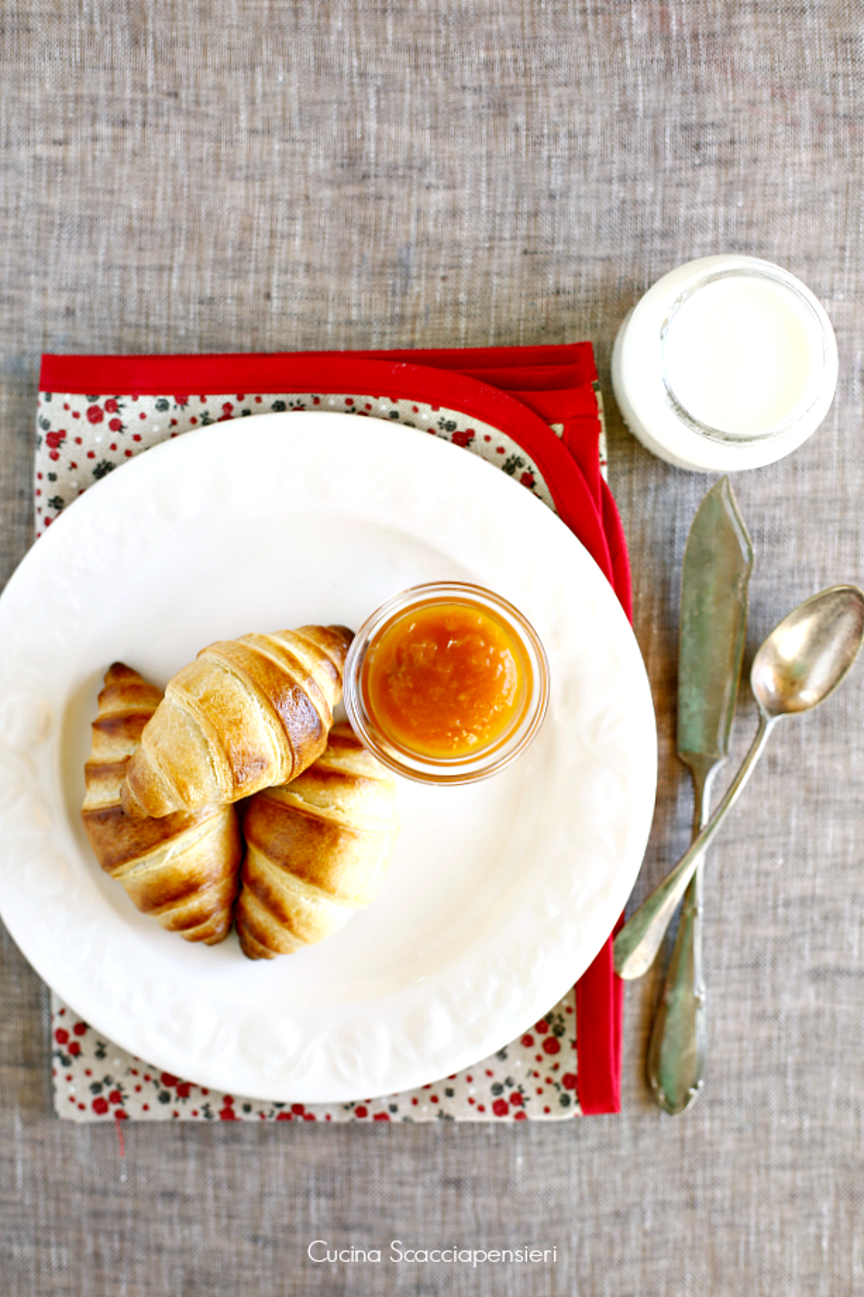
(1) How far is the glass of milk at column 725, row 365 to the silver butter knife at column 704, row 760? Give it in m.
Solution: 0.135
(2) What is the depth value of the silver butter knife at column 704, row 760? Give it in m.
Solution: 0.383
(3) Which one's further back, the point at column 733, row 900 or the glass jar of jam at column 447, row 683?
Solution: point at column 733, row 900
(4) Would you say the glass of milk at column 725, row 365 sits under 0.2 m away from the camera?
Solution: No
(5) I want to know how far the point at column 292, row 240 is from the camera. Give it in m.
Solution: 0.388
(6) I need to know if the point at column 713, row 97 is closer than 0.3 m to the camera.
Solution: No
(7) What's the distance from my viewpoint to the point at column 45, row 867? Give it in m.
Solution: 0.366
